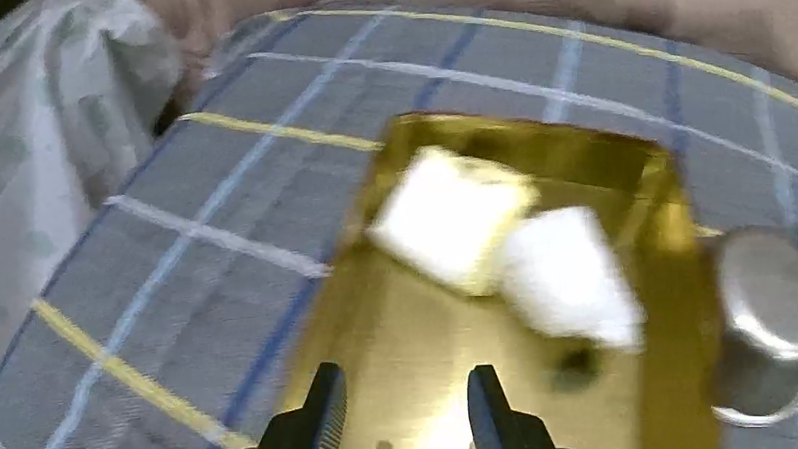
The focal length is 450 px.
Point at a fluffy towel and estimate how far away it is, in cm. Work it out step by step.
Position in the image: (450, 211)
Opposite edges: (425, 274), (477, 159)
Size in pixels = √((477 − 425)² + (274 − 159)²) = 126 px
Physical size ≈ 7.2 cm
Depth = focal length × physical size ÷ size in pixels = 450 × 7.2 ÷ 126 = 25.7 cm
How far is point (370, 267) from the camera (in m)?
0.251
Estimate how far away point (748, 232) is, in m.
0.198
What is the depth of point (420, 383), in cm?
21.2
